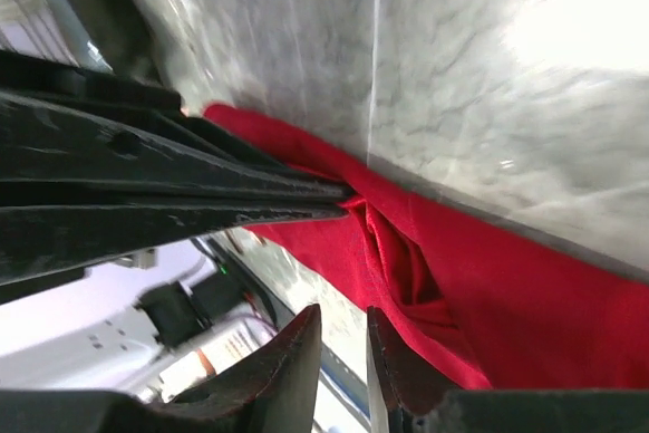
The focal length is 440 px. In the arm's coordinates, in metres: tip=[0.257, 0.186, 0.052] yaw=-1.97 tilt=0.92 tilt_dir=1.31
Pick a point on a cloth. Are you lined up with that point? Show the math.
Cloth: at (501, 311)
Where the gripper would land if lowered straight down: (384, 287)
Error right in the picture ≈ 0.038 m
Error up in the picture ≈ 0.036 m, after correcting for the viewing angle (in raw pixels, the point is below the landing spot)
Picture right, in the arm's axes = (cos(yaw), sin(yaw)) = (cos(-1.97), sin(-1.97)) = (-0.389, -0.921)
Picture up, in the arm's axes = (-sin(yaw), cos(yaw)) = (0.921, -0.389)
Move = error right * picture right + error up * picture up = 0.038 * (-0.389, -0.921) + 0.036 * (0.921, -0.389) = (0.018, -0.049) m
Target = tip + move = (0.257, 0.186) + (0.018, -0.049) = (0.275, 0.137) m
Length of the move = sqrt(0.018^2 + (-0.049)^2) = 0.052 m
Lined up (within 0.02 m)? 0.052 >= 0.02, so no
